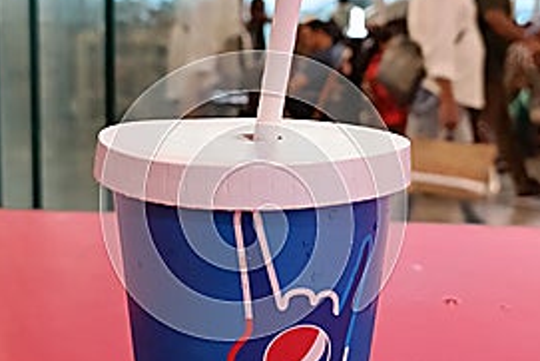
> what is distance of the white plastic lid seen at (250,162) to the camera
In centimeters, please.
45.4
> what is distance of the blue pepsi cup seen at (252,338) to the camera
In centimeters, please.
46.0
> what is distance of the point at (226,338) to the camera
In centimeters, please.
46.0
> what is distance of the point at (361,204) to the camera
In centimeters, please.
46.1
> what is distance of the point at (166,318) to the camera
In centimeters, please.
46.3
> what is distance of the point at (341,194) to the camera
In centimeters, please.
45.7
